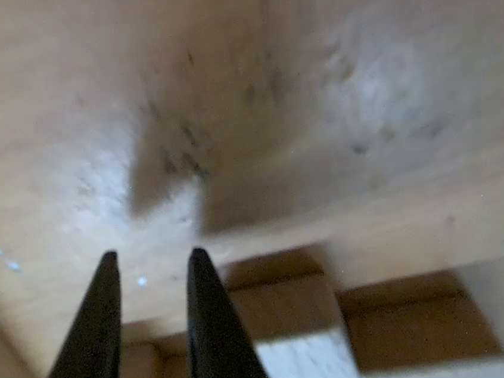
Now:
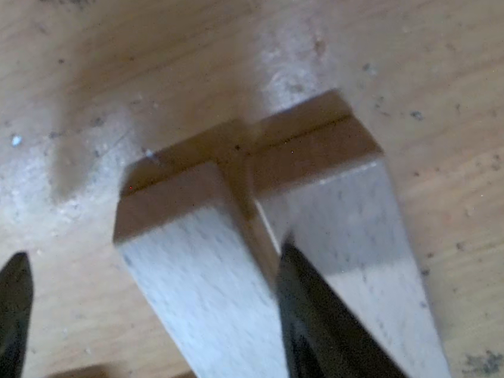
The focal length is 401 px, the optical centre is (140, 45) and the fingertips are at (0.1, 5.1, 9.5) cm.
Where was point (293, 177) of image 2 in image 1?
[405, 362]
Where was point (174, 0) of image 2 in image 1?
[294, 176]
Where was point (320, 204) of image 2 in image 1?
out of view
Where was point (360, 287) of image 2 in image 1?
out of view
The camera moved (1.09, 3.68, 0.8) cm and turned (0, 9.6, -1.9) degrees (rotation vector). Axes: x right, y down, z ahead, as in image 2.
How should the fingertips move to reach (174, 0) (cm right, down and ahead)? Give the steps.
Match in image 1: (294, 176)
Lens distortion: small
Corrected for the turn = (294, 176) rotated by (0, -9.6, 1.9) degrees = (217, 174)
Shift in y = 174 - 0 = 174 px
Pixels from centre = 174 - 45 = 129 px
Depth = (focal length * move down - pixels from centre * move ahead) / shift = (401 * 3.68 - 129 * 0.8) / 174 = (1475.68 - 103.2) / 174 = 1372.48 / 174 = 7.9 cm
Right of the camera = (x - centre x) * depth / focal length = (174 - 140) * 7.9 / 401 = 0.7 cm
Down from the camera = (y - centre y) * depth / focal length = (0 - 45) * 7.9 / 401 = -0.9 cm
Offset = (right, down, depth) - fingertips = (0.7, -0.9, 7.9) - (0.1, 5.1, 9.5) = (0.6, -6.0, -1.6) cm
Between the fingers? no
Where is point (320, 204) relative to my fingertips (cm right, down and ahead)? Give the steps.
Match in image 1: out of view, so can't triangulate
Estimated depth: about 8.8 cm
Right of the camera: about 3.9 cm
Down from the camera: about 3.2 cm
Offset = (right, down, depth) - fingertips = (3.9, 3.2, 8.8) - (0.1, 5.1, 9.5) = (3.8, -1.9, -0.7) cm
Between the fingers? no
